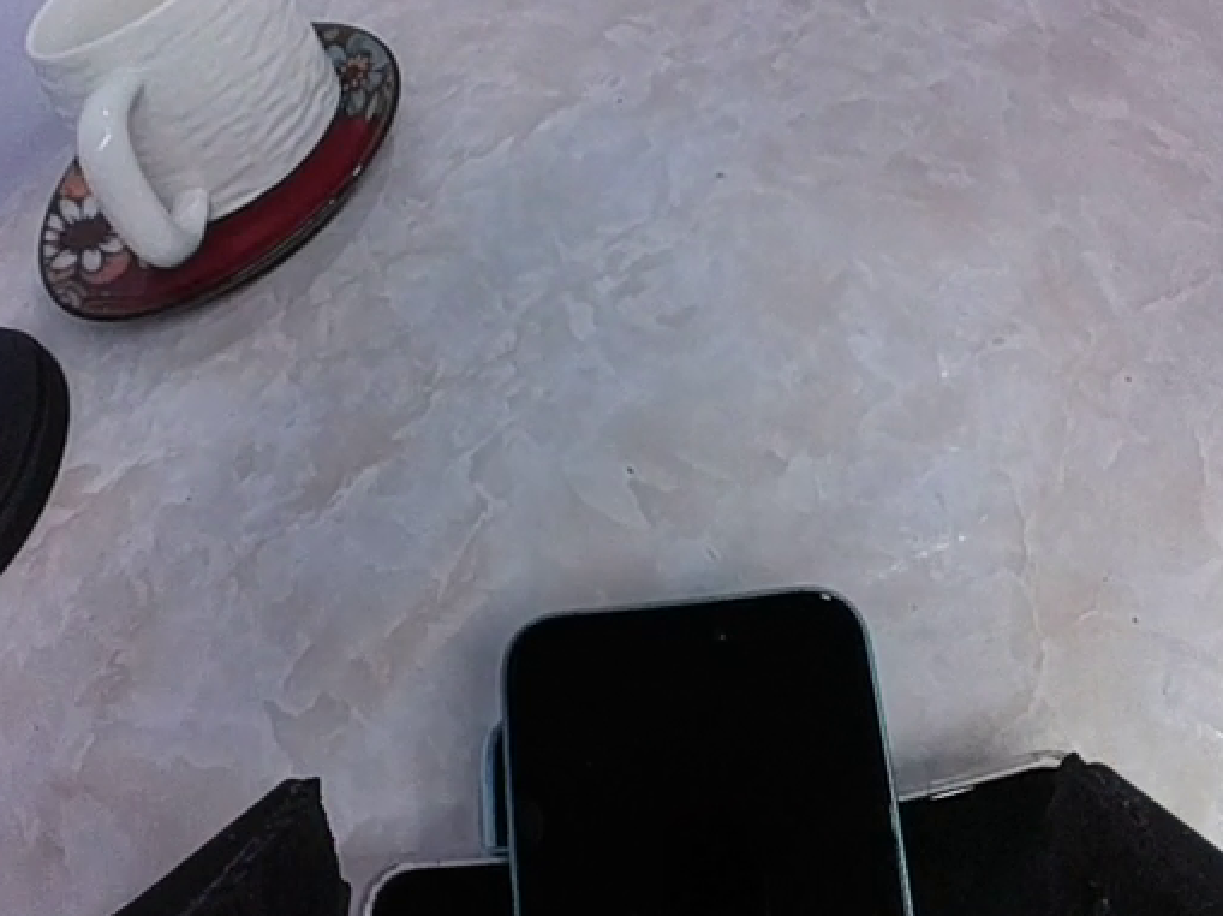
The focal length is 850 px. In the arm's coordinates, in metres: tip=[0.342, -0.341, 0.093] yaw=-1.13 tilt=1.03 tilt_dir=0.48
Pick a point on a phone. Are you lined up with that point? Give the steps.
Phone: at (705, 806)
Spot straight below the gripper: (714, 852)
Gap right in the image ≈ -0.002 m
Gap up in the image ≈ 0.008 m
Image right, in the arm's axes = (cos(yaw), sin(yaw)) = (cos(-1.13), sin(-1.13)) = (0.427, -0.904)
Image up, in the arm's axes = (-sin(yaw), cos(yaw)) = (0.904, 0.427)
Move = gap right × image right + gap up × image up = -0.002 × (0.427, -0.904) + 0.008 × (0.904, 0.427) = (0.006, 0.005) m
Goal = tip + move = (0.342, -0.341) + (0.006, 0.005) = (0.348, -0.336) m
Distance to move = √(0.006² + 0.005²) = 0.008 m
Lined up (within 0.02 m)? 0.008 < 0.02, so yes
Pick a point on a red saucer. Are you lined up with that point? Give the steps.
Red saucer: at (94, 277)
Spot straight below the gripper: (714, 852)
Gap right in the image ≈ -0.221 m
Gap up in the image ≈ 0.176 m
Image right, in the arm's axes = (cos(yaw), sin(yaw)) = (cos(-1.13), sin(-1.13)) = (0.427, -0.904)
Image up, in the arm's axes = (-sin(yaw), cos(yaw)) = (0.904, 0.427)
Move = gap right × image right + gap up × image up = -0.221 × (0.427, -0.904) + 0.176 × (0.904, 0.427) = (0.065, 0.275) m
Goal = tip + move = (0.342, -0.341) + (0.065, 0.275) = (0.407, -0.066) m
Distance to move = √(0.065² + 0.275²) = 0.283 m
Lined up (within 0.02 m)? 0.283 ≥ 0.02, so no
